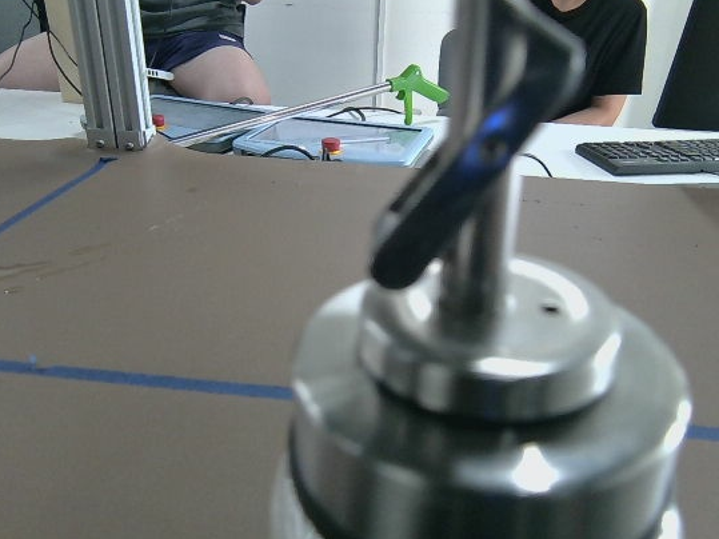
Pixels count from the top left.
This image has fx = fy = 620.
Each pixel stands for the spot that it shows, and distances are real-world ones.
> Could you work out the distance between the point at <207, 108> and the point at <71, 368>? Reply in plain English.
Taking depth into account, the point at <207, 108> and the point at <71, 368> are 36.6 in apart.
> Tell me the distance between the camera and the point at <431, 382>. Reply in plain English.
Along the camera's viewing axis, the point at <431, 382> is 4.8 in out.
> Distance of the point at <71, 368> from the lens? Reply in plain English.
The depth of the point at <71, 368> is 13.7 in.
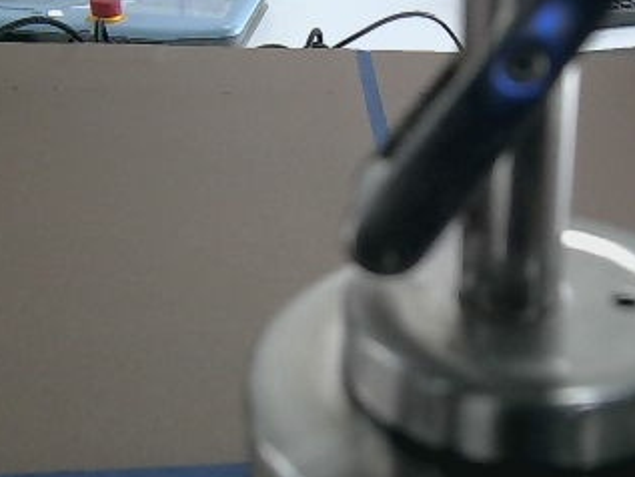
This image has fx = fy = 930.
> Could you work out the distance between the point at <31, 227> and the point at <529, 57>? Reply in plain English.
Taking depth into account, the point at <31, 227> and the point at <529, 57> are 14.0 in apart.
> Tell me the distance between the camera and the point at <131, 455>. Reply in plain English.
Along the camera's viewing axis, the point at <131, 455> is 12.4 in out.
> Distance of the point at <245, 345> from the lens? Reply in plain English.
The depth of the point at <245, 345> is 14.4 in.
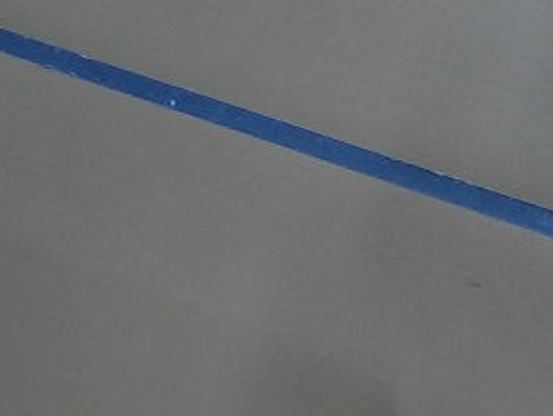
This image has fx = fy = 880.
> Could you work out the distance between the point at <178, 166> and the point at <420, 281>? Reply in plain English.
Taking depth into account, the point at <178, 166> and the point at <420, 281> are 4.5 in apart.
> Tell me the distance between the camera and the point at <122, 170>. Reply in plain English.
Along the camera's viewing axis, the point at <122, 170> is 15.5 in out.
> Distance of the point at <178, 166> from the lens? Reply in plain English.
The depth of the point at <178, 166> is 15.2 in.
